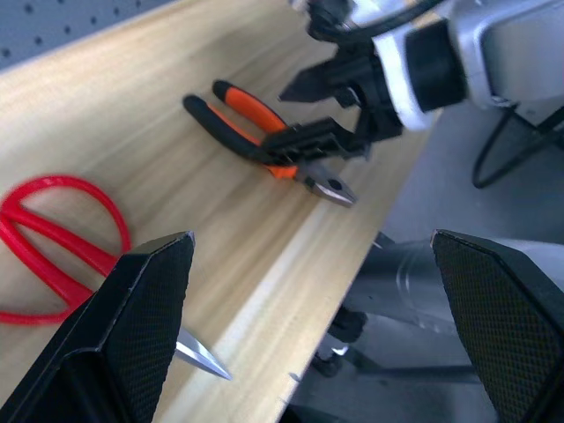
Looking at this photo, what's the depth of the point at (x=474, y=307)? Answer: 3.2 in
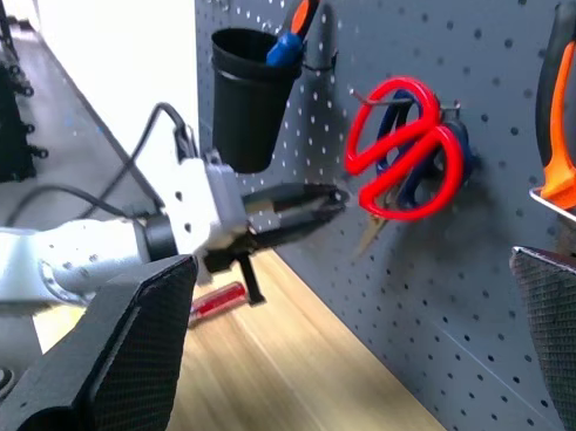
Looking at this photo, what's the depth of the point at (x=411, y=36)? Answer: 13.6 in
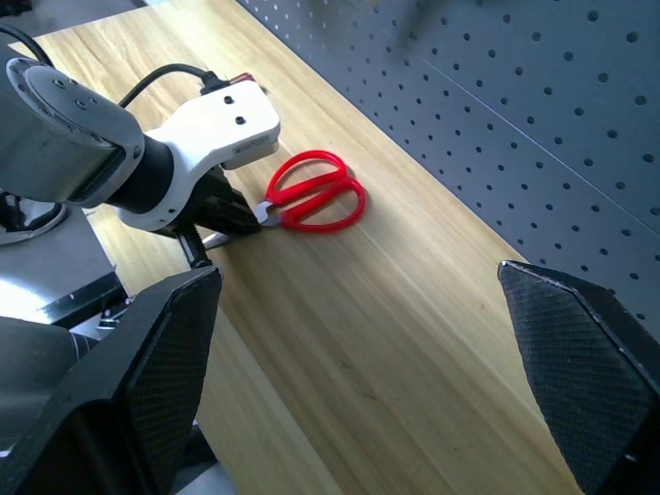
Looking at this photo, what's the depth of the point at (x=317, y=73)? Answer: 19.3 in
